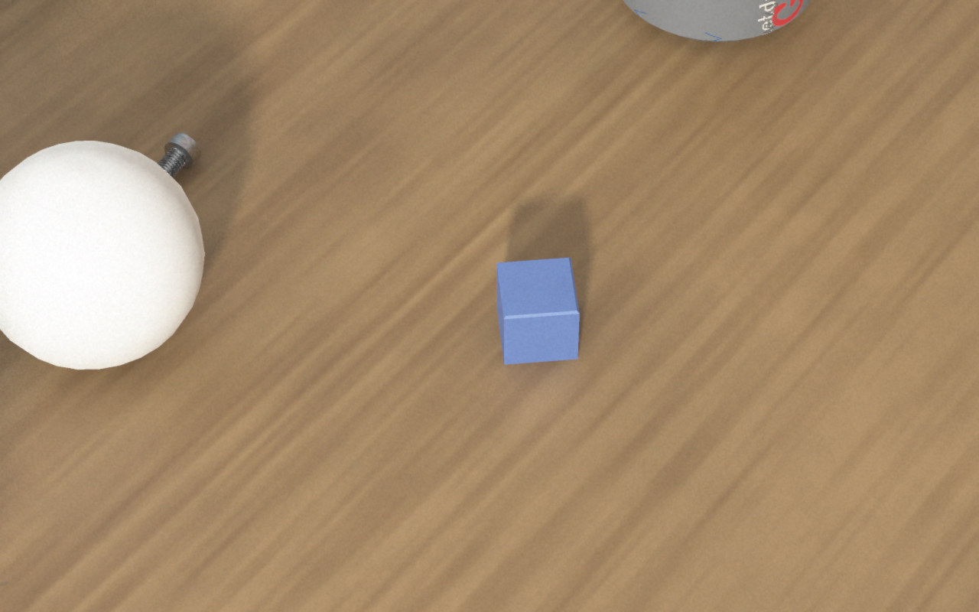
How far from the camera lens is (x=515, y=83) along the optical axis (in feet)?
2.148

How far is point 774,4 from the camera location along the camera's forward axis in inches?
25.64

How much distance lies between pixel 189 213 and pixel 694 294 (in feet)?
0.437

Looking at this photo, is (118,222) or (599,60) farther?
(599,60)

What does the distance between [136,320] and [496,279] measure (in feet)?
0.308

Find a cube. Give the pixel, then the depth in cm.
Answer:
(538,310), 57.4 cm

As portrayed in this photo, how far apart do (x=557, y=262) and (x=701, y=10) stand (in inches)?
4.13

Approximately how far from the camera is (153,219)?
0.555 metres

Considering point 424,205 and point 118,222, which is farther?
point 424,205

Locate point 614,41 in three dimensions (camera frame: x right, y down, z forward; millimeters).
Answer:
(36, -76, 666)

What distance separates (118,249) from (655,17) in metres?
0.187

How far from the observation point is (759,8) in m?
0.650

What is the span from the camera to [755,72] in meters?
0.657

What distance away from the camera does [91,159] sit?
1.830 ft

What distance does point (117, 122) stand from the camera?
646 mm

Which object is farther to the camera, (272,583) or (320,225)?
(320,225)

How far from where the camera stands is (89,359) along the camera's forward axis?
56.3 cm

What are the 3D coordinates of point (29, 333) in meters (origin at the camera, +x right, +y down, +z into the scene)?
(-0.111, 0.007, 0.558)
